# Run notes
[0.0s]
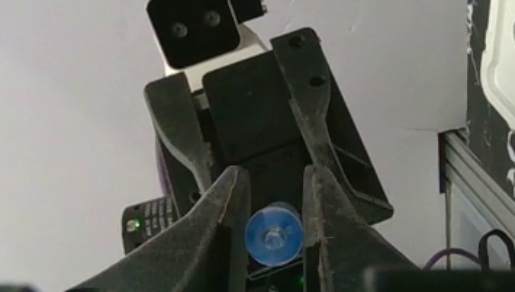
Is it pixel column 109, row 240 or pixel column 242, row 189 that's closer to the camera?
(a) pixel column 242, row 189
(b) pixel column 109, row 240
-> a
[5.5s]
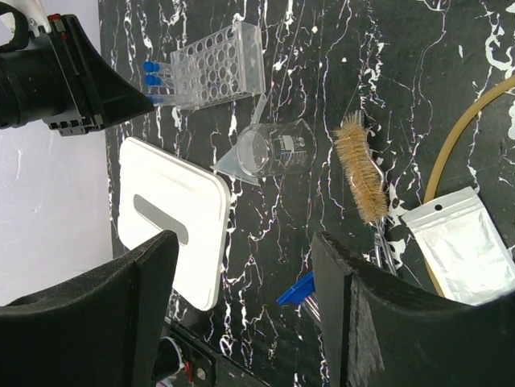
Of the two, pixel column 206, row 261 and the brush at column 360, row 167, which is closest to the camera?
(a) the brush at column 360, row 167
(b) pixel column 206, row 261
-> a
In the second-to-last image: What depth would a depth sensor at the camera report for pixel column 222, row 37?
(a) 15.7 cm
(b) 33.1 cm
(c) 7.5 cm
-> b
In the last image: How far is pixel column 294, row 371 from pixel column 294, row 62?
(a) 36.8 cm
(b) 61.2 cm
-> a
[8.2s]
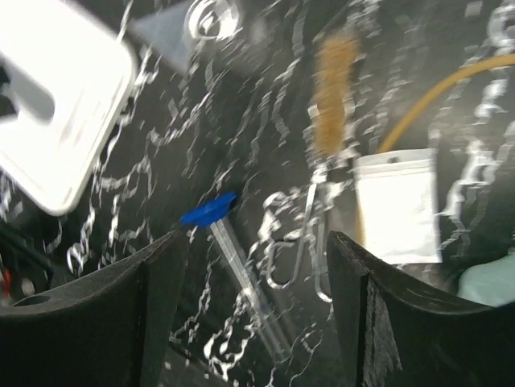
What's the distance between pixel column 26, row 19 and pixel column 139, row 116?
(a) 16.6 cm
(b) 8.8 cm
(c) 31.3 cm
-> a
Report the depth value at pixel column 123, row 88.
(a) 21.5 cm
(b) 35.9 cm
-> b
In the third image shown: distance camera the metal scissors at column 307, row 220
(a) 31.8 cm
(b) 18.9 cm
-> a
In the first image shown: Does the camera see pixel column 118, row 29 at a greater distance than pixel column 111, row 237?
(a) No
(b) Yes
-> a
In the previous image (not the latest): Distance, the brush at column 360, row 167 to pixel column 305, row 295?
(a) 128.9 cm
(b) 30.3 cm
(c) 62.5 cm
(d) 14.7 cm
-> d
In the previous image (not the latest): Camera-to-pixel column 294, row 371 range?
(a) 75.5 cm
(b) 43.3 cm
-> b
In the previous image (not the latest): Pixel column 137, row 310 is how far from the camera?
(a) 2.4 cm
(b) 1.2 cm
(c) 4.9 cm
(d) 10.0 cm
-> d
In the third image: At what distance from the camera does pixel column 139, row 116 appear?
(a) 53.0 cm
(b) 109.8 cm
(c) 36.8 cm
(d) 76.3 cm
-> c
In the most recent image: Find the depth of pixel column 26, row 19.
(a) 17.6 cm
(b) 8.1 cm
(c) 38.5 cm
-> c
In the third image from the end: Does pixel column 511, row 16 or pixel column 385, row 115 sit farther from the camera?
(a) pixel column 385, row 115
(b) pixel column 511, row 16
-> a
